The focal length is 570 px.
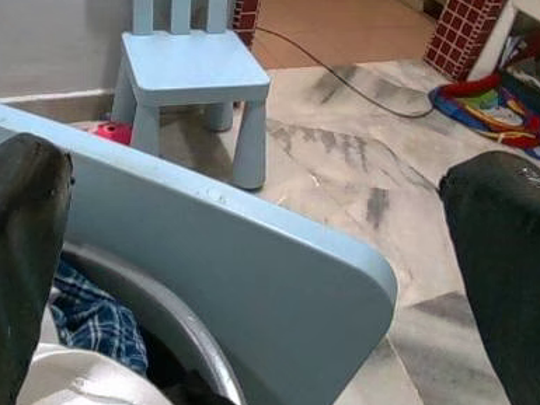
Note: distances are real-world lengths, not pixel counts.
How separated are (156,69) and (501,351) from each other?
1.143m

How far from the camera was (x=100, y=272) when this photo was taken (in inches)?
14.60

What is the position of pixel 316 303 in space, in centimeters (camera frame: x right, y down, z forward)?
(2.7, 6.2, 36.4)

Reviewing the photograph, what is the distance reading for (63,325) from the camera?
1.001 feet

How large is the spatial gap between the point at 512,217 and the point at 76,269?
335 mm

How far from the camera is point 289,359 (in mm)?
393

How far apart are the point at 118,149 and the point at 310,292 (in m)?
0.155

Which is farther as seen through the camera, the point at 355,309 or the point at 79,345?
the point at 355,309

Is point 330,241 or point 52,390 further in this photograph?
point 330,241

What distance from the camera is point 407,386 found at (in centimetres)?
106.5

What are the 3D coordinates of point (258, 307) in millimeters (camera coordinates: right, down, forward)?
(-8, 68, 376)

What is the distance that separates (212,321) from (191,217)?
0.081 meters

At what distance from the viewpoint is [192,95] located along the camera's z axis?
3.752 feet

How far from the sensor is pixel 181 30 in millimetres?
1300

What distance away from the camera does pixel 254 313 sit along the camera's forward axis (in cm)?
37.9

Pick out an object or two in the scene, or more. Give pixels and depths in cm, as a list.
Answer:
- blue plaid cloth (100, 314): 32.5 cm

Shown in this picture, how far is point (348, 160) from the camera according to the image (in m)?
1.527

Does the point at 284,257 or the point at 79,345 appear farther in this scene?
the point at 284,257
